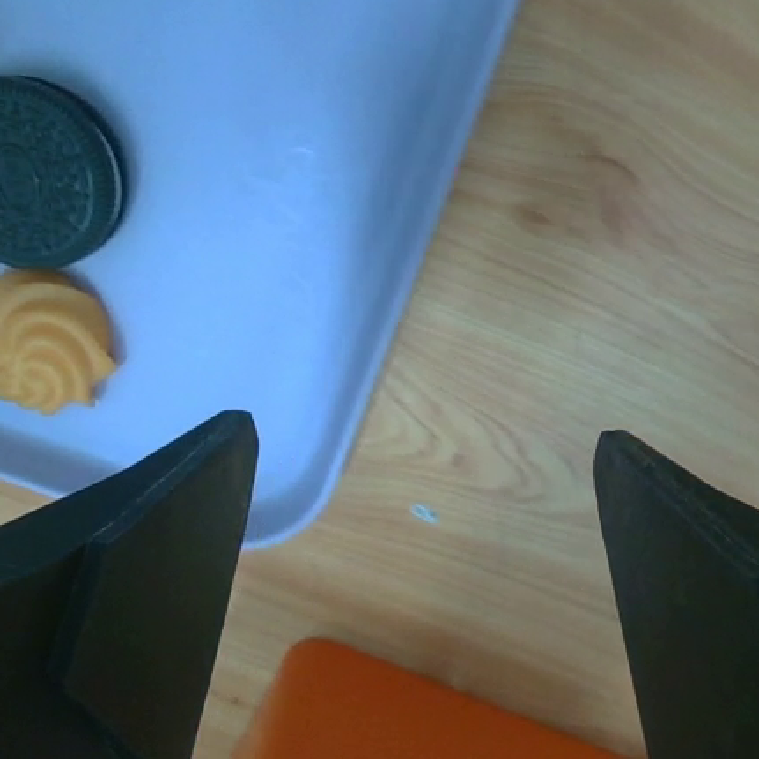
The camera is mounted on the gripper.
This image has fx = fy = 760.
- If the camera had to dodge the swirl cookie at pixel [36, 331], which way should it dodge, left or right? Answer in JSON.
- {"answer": "right"}
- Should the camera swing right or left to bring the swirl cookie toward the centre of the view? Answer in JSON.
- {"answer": "left"}
